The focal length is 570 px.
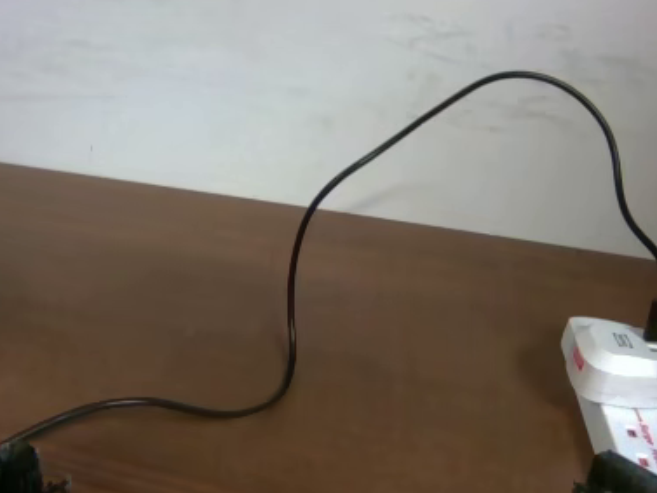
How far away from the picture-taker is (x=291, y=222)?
1.968 feet

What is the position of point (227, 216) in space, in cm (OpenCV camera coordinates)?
(-10.7, -3.1, 59.7)

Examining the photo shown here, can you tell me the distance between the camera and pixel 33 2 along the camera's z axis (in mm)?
578

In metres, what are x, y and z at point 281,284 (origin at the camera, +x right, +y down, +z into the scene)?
(-0.040, 0.033, 0.484)

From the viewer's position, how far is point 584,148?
0.57 m

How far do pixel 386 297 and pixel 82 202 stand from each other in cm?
33.9

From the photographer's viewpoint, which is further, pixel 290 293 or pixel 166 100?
pixel 166 100

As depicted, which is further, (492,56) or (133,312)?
(492,56)

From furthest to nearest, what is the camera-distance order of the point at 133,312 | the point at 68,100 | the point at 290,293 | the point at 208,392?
the point at 68,100, the point at 290,293, the point at 133,312, the point at 208,392

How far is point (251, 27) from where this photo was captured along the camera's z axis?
560 millimetres

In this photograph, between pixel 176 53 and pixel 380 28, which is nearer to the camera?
pixel 380 28

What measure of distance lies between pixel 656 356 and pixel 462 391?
0.391ft

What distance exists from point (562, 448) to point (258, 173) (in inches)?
16.30

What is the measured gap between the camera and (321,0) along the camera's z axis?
54.1cm

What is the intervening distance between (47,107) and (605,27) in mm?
574

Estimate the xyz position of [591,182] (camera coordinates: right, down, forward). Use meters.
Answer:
(0.268, -0.065, 0.582)

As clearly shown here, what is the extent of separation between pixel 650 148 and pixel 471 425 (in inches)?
14.52

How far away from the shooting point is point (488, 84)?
0.55 m

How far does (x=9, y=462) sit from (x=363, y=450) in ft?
0.87

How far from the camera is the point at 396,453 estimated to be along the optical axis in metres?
0.33

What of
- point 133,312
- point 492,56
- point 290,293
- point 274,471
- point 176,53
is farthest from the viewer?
point 176,53

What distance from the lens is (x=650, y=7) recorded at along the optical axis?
506mm

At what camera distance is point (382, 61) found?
0.56 metres
